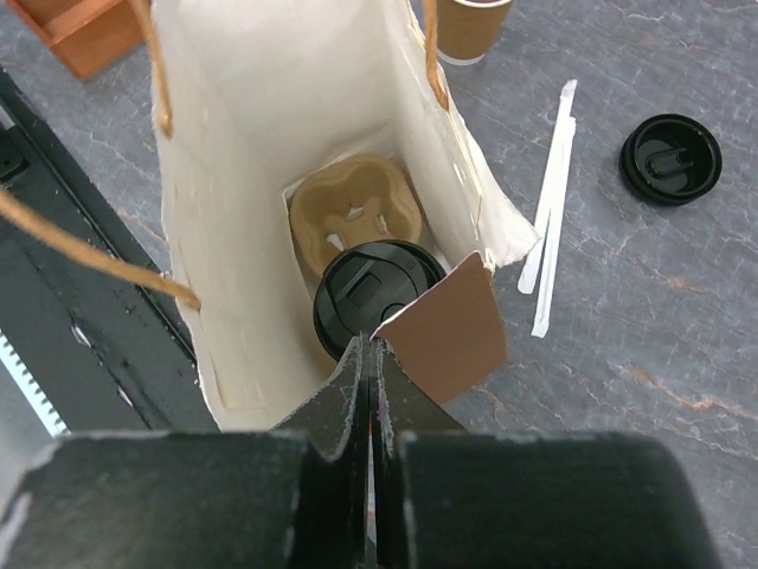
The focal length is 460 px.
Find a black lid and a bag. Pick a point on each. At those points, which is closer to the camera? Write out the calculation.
Black lid: at (669, 165), depth ≈ 45.6 cm
Bag: at (275, 89), depth ≈ 28.5 cm
Compare the depths: 28.5 < 45.6
Answer: bag
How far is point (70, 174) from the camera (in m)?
0.46
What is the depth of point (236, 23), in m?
0.24
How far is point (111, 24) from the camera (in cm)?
46.2
